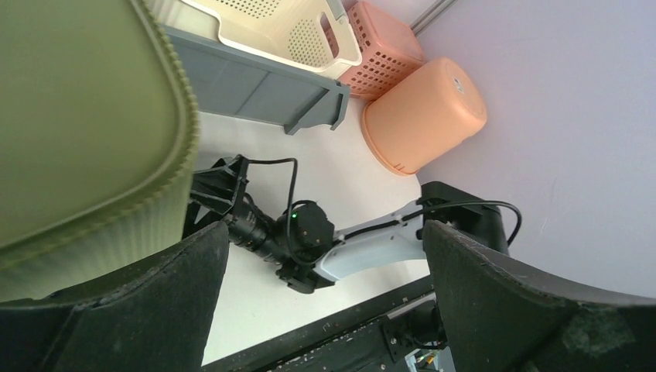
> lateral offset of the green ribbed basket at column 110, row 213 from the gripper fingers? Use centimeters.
10.3 cm left.
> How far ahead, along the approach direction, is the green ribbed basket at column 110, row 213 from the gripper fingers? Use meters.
0.010 m.
